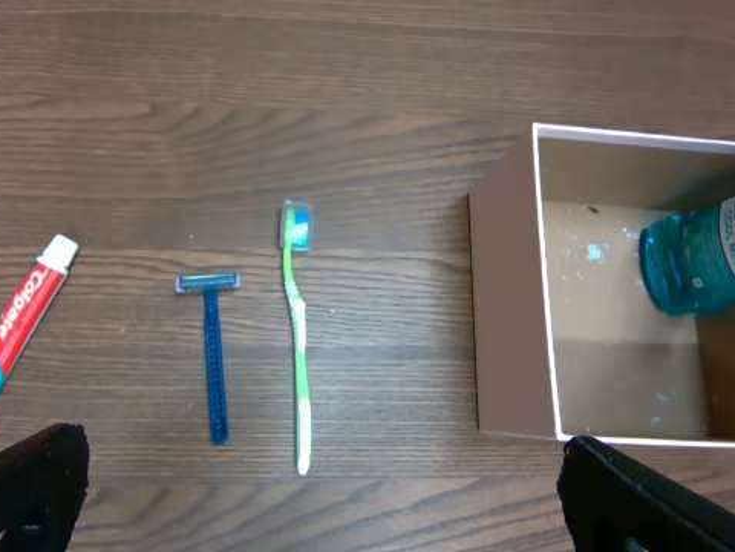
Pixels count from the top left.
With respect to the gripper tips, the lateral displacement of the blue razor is 3.2 inches left.
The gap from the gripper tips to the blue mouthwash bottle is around 14.0 inches.
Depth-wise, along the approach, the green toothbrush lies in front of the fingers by 11.0 inches.
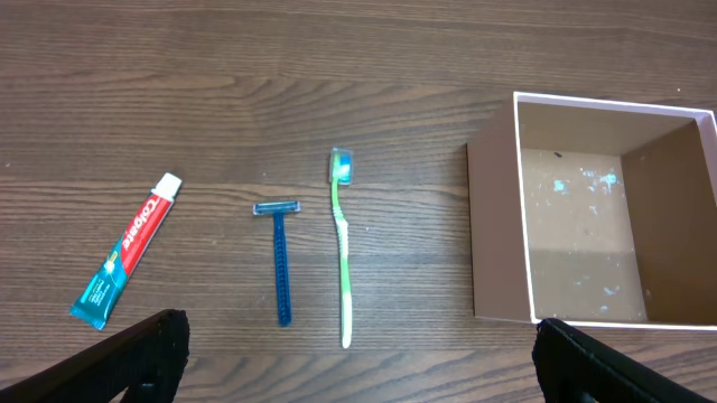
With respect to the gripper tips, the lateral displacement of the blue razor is 3.0 inches left.
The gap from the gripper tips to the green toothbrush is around 11.3 inches.
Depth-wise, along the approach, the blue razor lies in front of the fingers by 9.2 inches.
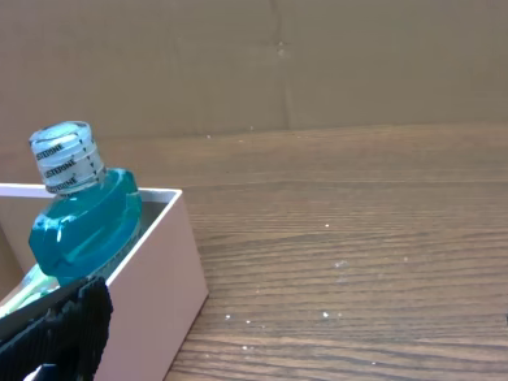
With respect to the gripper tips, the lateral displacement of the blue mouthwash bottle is 4.9 inches left.
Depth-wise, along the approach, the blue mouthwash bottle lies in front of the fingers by 4.9 inches.
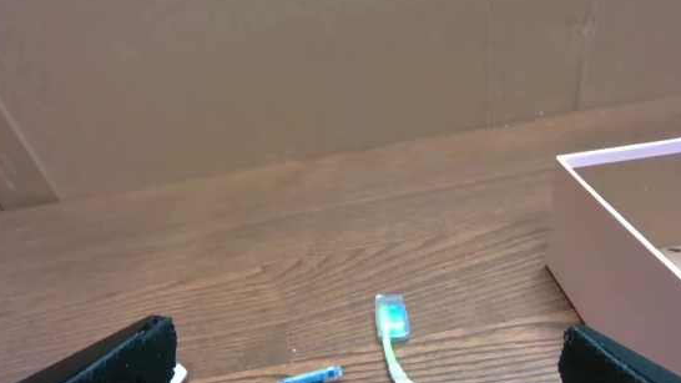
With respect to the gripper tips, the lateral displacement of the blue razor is 1.5 inches left.
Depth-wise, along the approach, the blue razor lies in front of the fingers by 4.3 inches.
